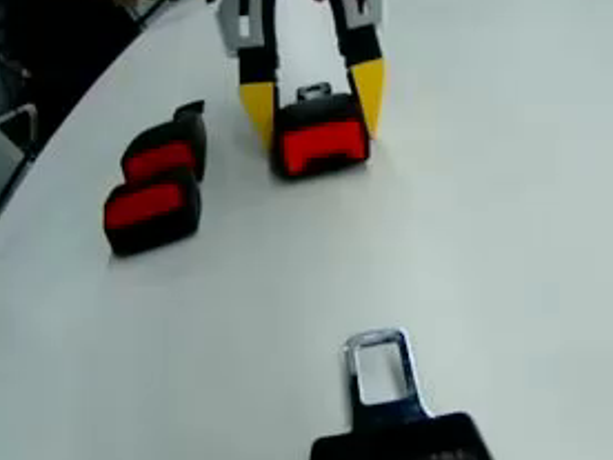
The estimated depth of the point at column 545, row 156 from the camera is 24.3 cm.
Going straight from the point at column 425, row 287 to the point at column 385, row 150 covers 11.9 cm.
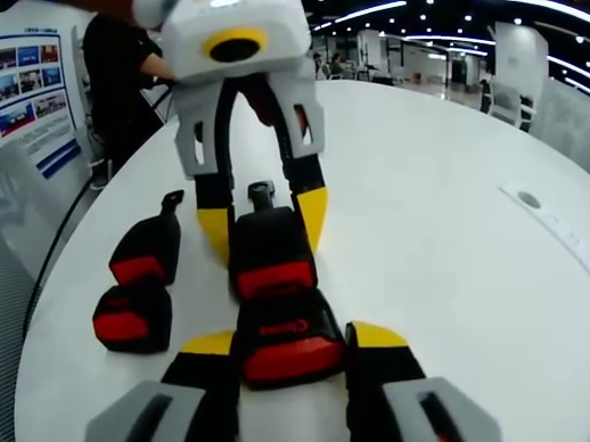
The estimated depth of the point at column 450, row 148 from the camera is 34.1 cm.
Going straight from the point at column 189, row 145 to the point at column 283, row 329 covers 12.3 cm.
